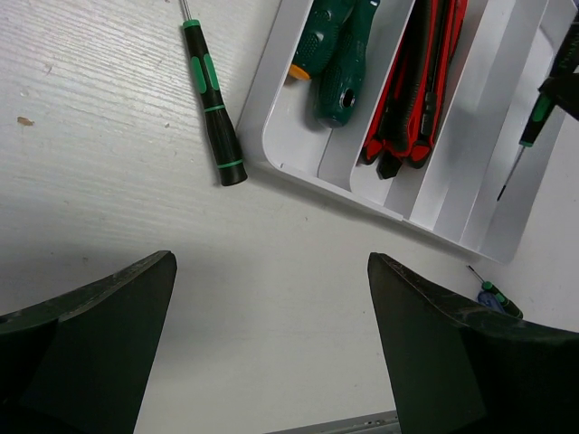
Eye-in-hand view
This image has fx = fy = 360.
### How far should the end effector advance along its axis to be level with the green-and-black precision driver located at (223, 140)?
About 9.5 cm

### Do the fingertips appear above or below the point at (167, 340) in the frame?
Above

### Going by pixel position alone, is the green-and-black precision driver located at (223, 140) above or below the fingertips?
Above

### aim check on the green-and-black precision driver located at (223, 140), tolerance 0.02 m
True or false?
False

